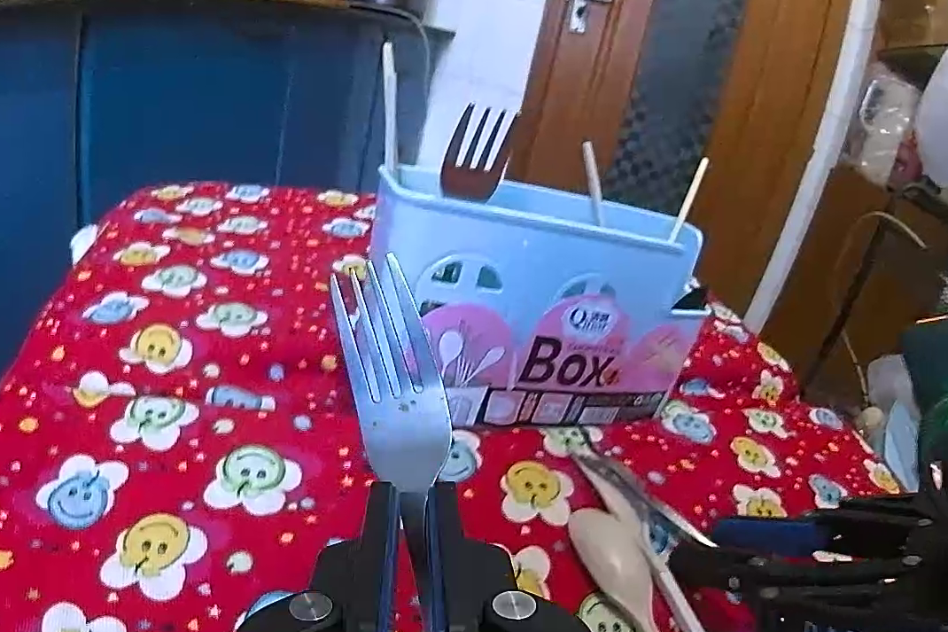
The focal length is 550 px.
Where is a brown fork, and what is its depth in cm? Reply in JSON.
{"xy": [471, 172], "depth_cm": 20.6}
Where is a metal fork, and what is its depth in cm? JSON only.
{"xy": [412, 444], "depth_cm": 12.2}
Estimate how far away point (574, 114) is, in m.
1.44
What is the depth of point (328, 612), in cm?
7.9
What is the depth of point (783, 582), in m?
0.14
